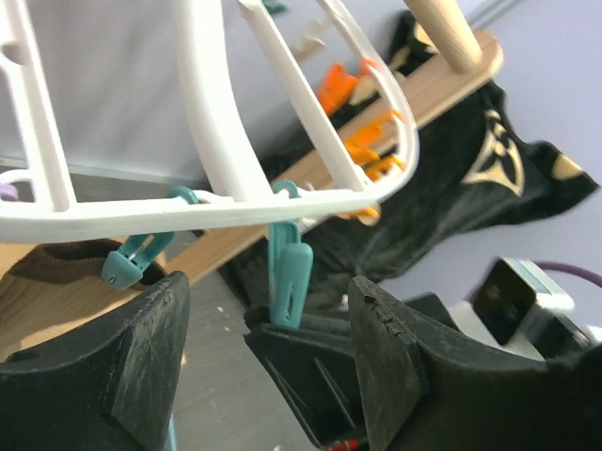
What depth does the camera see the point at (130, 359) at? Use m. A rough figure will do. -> approximately 0.08 m
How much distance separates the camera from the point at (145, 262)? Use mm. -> approximately 144 mm
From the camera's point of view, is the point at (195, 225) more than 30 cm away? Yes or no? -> no
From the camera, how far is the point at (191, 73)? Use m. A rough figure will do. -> approximately 0.18 m
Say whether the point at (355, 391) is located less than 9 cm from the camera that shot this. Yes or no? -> no
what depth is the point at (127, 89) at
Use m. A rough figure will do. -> approximately 0.59 m
